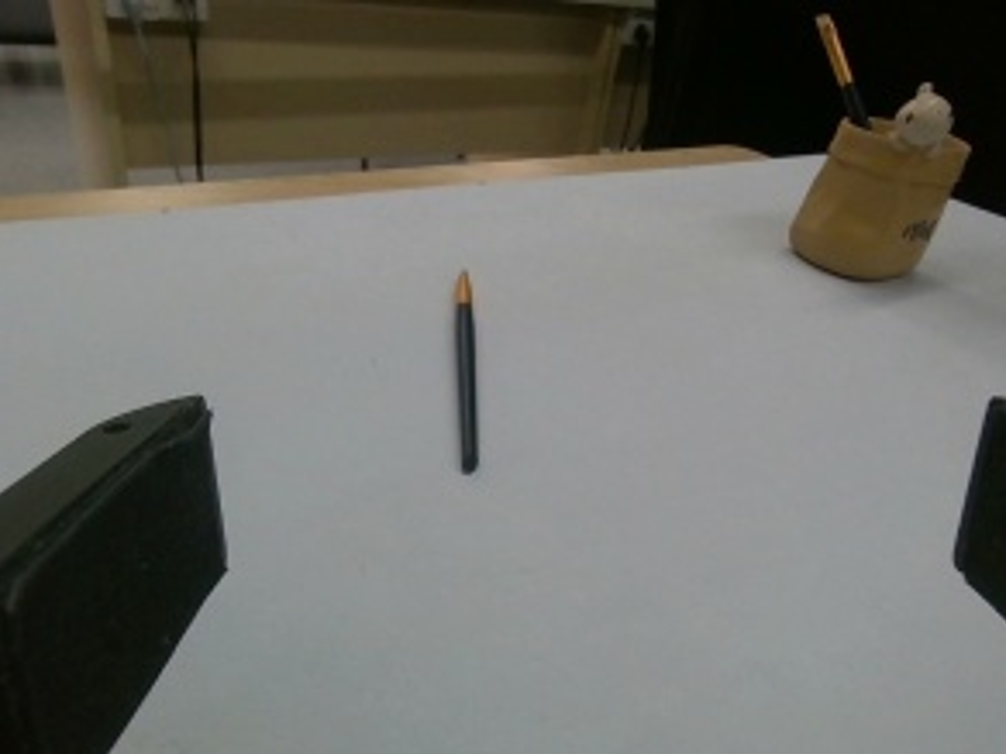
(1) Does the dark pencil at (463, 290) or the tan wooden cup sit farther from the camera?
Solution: The tan wooden cup.
